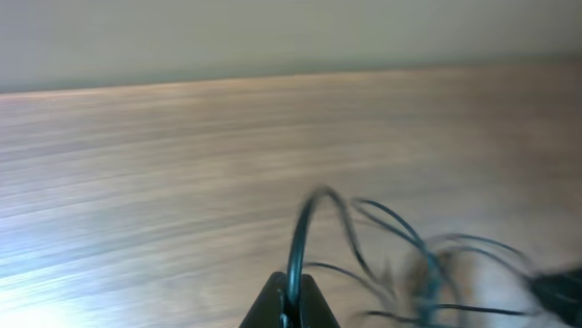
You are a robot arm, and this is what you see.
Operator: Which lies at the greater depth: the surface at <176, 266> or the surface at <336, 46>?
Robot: The surface at <336, 46>.
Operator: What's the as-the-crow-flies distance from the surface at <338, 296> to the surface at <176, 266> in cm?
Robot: 18.6 centimetres.
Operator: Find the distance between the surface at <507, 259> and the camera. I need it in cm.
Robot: 43.4 centimetres.
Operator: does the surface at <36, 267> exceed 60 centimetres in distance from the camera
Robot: Nope.
